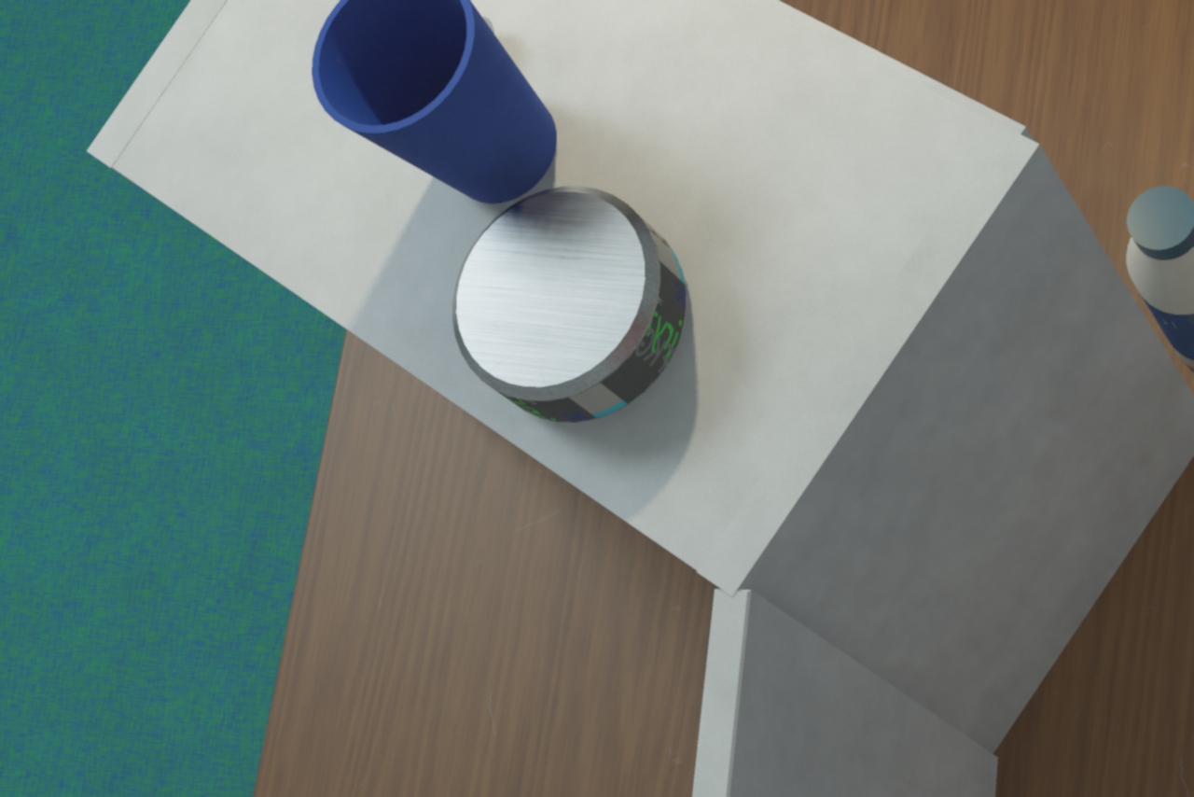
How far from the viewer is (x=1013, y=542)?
1021 mm

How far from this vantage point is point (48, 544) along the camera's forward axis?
7.971 ft

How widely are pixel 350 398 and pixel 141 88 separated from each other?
1.157 ft

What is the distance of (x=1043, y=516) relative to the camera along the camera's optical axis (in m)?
1.032

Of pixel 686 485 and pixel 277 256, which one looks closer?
pixel 686 485

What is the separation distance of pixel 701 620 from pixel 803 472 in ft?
1.264

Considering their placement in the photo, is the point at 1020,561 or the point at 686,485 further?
the point at 1020,561

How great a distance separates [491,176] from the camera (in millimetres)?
911

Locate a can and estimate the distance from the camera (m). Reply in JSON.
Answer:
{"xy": [569, 304], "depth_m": 0.868}

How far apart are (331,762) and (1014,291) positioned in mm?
548

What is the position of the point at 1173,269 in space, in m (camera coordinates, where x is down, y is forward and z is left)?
(-0.057, 1.048, -0.255)

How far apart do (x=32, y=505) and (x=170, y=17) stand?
55.7 centimetres

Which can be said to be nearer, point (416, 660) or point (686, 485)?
point (686, 485)

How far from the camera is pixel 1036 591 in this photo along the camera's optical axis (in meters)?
1.071

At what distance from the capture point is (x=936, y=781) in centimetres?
104.1

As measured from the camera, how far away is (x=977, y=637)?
41.11 inches

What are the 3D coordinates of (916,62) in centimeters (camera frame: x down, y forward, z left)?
(-18.1, 127.1, -17.2)

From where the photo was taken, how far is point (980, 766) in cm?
110.5
